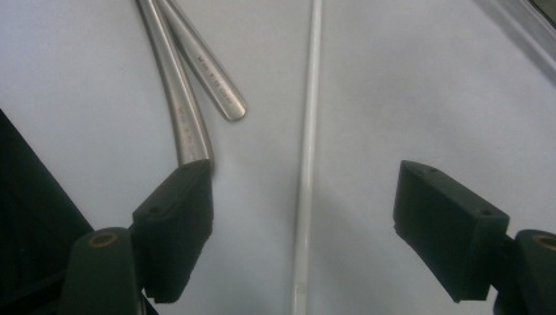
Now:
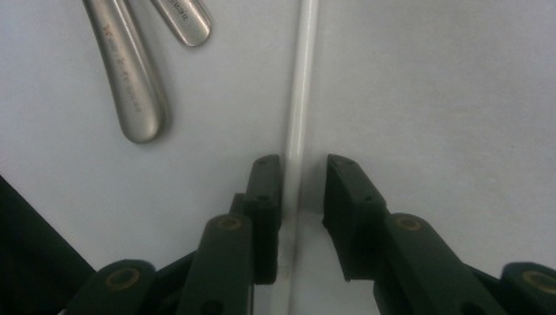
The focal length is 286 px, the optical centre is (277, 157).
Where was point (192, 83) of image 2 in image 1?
[231, 145]
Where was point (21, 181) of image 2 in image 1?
[97, 219]
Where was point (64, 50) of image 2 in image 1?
[144, 124]
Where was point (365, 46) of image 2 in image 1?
[350, 119]
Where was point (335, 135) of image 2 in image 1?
[334, 180]
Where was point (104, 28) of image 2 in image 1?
[177, 109]
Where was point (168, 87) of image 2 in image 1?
[215, 148]
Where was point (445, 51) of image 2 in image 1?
[404, 121]
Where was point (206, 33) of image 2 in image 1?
[243, 112]
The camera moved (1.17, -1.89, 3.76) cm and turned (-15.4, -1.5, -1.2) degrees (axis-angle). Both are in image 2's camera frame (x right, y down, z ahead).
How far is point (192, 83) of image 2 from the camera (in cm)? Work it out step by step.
Match in image 1: (231, 145)
Lens distortion: small
Without the rotation = (231, 145) rotated by (15.4, 1.5, 1.2) degrees = (238, 64)
Parallax in x = 238 − 192 = 46 px
Pixels from centre = 238 − 277 = -39 px
Depth = (focal length × move right − pixels from centre × move ahead) ÷ parallax = (286 × 1.17 − (-39) × 3.76) ÷ 46 = (334.62 − (-146.64)) ÷ 46 = 481.26 ÷ 46 = 10.5 cm
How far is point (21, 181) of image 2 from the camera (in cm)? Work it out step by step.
Match in image 1: (97, 219)
Lens distortion: small
Without the rotation = (97, 219) rotated by (15.4, 1.5, 1.2) degrees = (110, 137)
Parallax in x = 110 − 21 = 89 px
Pixels from centre = 110 − 277 = -167 px
Depth = (focal length × move right − pixels from centre × move ahead) ÷ parallax = (286 × 1.17 − (-167) × 3.76) ÷ 89 = (334.62 − (-627.92)) ÷ 89 = 962.54 ÷ 89 = 10.8 cm
